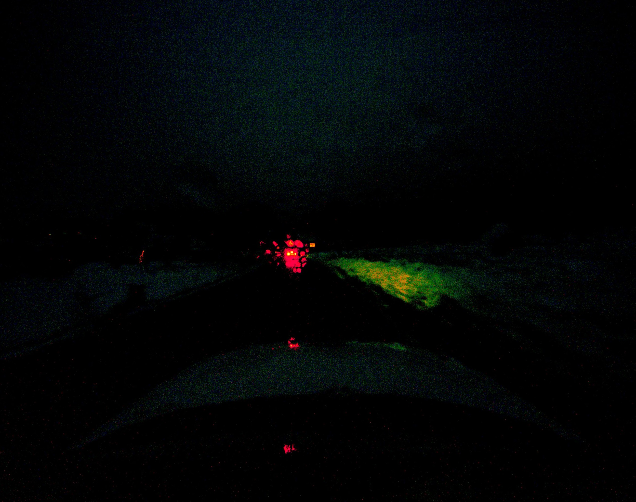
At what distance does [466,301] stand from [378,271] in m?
6.39

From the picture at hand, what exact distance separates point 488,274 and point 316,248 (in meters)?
36.1

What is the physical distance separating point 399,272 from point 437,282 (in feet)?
8.51

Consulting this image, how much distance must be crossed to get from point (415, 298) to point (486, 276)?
5.10 ft

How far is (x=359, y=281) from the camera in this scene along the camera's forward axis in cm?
1088

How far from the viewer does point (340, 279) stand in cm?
1278

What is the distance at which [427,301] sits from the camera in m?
5.29

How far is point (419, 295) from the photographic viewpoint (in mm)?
5823

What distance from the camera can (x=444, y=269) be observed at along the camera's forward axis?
687cm

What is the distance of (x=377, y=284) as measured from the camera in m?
8.63

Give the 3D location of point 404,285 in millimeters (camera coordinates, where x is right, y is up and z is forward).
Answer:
(2477, -1068, 7207)

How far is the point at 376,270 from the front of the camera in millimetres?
11155

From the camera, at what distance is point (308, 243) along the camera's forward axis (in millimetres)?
40853

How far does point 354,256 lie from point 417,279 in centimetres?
1479

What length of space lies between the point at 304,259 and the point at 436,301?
36112 millimetres

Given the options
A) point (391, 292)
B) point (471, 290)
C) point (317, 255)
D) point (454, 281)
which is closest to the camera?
point (471, 290)

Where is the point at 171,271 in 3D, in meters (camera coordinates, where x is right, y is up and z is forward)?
(-25.83, -3.66, 40.60)

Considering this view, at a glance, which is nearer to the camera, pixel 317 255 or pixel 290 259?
pixel 317 255

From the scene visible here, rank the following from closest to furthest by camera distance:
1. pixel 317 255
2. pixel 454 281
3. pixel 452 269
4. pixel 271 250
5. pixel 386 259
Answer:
1. pixel 454 281
2. pixel 452 269
3. pixel 386 259
4. pixel 317 255
5. pixel 271 250

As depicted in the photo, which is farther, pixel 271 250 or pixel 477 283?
pixel 271 250

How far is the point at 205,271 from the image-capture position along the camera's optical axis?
127ft

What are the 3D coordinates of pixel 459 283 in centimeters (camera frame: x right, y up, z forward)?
(317, -77, 548)

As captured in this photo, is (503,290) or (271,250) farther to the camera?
(271,250)
